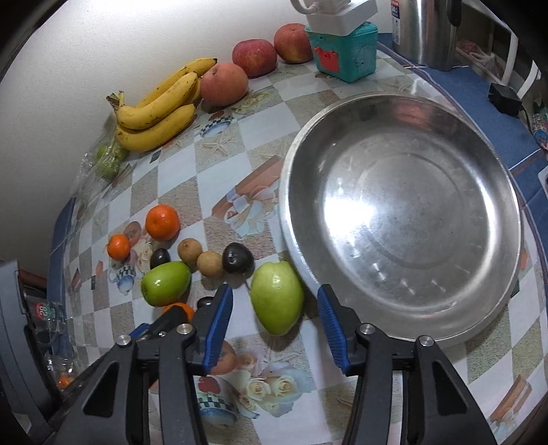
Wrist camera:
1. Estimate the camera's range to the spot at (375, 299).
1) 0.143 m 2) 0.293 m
1) 0.143 m
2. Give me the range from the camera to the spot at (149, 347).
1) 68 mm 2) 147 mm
1) 68 mm
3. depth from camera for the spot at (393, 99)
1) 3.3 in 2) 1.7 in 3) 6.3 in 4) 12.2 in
3) 6.3 in
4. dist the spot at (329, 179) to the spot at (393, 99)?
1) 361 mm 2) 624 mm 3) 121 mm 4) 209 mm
3) 121 mm
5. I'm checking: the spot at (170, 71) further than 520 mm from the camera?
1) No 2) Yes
1) No
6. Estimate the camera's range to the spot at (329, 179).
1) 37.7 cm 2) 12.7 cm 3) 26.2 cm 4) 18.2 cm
4) 18.2 cm
